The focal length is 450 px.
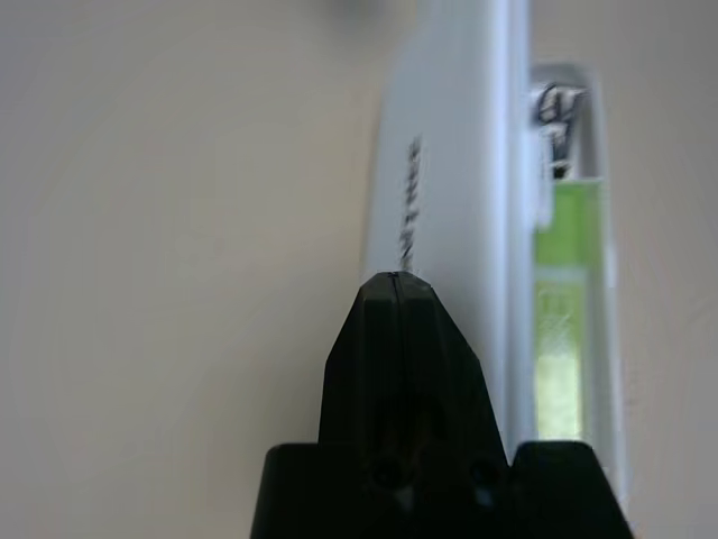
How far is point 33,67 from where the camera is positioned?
0.316 meters

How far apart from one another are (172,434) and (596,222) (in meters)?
0.202

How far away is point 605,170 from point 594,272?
51 mm

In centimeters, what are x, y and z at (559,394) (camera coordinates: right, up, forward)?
(7.4, -4.6, 16.4)

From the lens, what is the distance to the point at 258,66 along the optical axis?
26.2cm

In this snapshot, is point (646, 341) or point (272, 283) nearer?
point (646, 341)

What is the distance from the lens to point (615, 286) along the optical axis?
17.5cm

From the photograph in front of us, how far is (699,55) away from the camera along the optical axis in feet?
0.655

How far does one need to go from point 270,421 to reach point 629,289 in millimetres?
155

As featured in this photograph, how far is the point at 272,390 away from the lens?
0.633 feet

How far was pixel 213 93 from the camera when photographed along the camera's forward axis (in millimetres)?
264

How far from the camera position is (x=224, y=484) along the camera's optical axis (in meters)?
0.184

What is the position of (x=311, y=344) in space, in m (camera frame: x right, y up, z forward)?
(-0.021, -0.032, 0.196)

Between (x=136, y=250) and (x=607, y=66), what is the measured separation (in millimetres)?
253

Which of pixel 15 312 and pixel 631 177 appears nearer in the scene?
pixel 631 177

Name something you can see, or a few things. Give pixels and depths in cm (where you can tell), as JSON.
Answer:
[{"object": "green bar", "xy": [561, 303], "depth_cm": 16.5}, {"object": "lid", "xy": [444, 180]}]

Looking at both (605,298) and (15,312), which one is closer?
(605,298)

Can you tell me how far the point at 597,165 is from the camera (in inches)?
7.48
